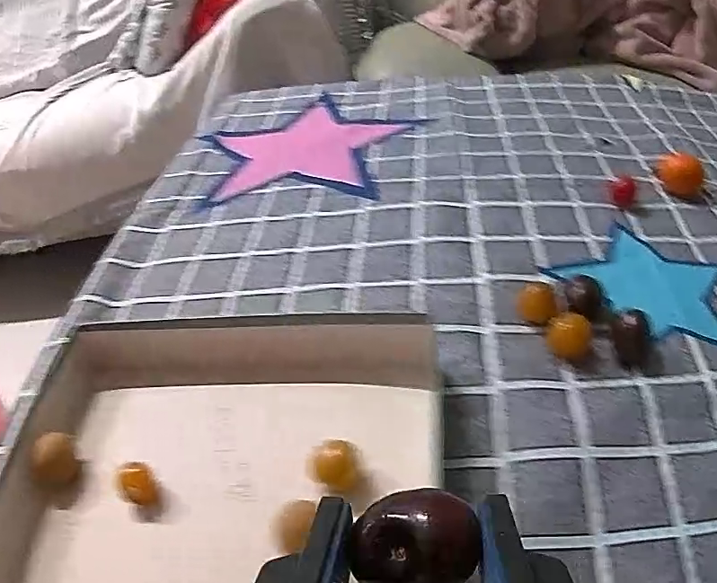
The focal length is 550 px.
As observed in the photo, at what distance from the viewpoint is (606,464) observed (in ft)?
0.73

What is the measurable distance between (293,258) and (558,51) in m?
0.78

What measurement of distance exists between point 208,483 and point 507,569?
0.19 metres

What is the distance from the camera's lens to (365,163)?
1.519ft

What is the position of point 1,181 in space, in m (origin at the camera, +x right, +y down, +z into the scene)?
(-0.845, -0.286, 1.100)

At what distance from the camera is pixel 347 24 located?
98.1 centimetres

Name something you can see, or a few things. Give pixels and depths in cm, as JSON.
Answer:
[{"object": "open box", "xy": [229, 345], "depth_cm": 28.4}, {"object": "dark plum", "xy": [415, 556], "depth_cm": 9.8}, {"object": "blue star", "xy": [656, 287], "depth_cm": 30.8}, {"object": "grey checked tablecloth", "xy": [588, 439], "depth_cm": 23.3}]

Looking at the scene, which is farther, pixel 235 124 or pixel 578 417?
pixel 235 124

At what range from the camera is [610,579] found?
18.1 centimetres

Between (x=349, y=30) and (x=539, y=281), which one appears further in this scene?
(x=349, y=30)

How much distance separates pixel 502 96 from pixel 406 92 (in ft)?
0.34

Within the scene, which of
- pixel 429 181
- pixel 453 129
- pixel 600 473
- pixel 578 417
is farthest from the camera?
pixel 453 129

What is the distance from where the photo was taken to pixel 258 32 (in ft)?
2.86

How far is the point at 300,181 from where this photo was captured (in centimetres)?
45.0

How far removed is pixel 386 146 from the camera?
484 mm

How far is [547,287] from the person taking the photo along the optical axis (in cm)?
29.0

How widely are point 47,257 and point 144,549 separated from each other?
1.47 meters

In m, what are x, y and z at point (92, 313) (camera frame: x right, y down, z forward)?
(-0.182, 0.010, 0.348)
